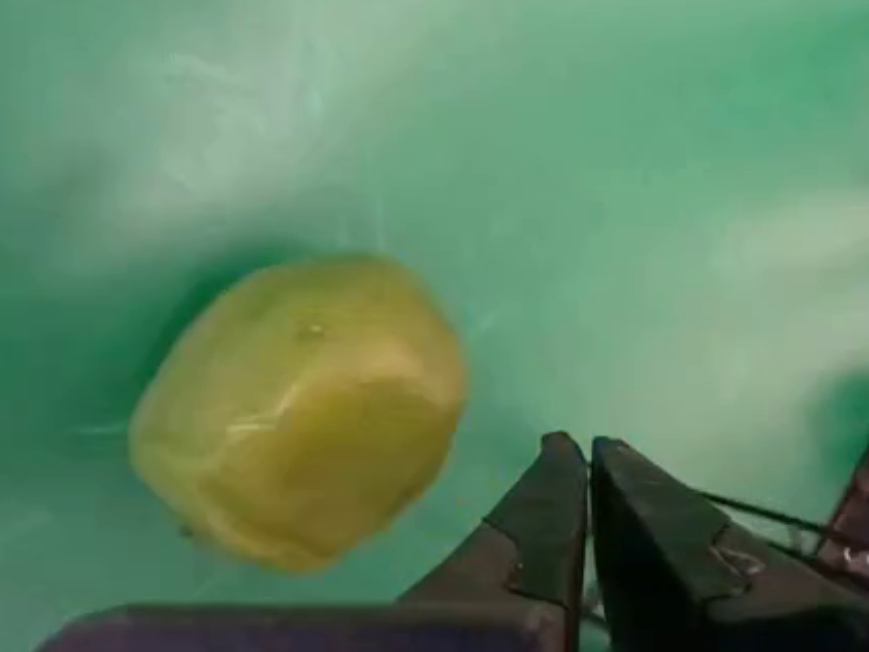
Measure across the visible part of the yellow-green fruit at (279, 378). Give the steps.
True span ≈ 4.5 cm
Edge pixels: (209, 303), (402, 509)
Apparent span = √((402 − 209)² + (509 − 303)²) = 282 px
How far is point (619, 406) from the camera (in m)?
0.198
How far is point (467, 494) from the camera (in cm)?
16.9
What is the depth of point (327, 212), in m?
0.127
